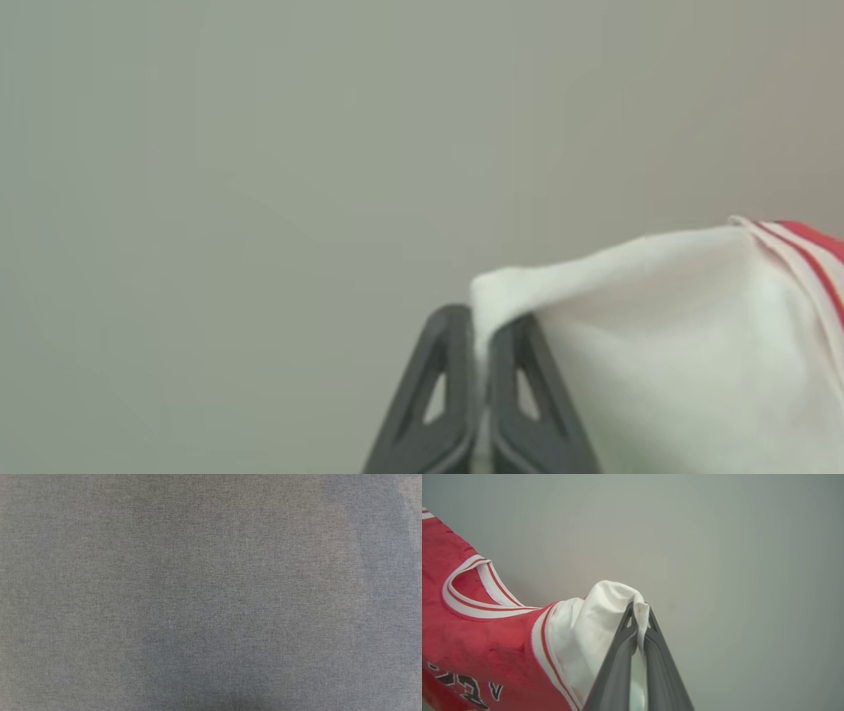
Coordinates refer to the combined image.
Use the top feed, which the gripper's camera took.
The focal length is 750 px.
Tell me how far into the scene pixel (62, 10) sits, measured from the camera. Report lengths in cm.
30.8 cm.
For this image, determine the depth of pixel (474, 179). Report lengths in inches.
13.1 in.
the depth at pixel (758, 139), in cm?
33.1 cm.
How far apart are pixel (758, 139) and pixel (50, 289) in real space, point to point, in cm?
32.7 cm.
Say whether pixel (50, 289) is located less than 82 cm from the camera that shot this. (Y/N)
Y.
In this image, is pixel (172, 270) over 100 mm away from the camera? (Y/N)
Y.
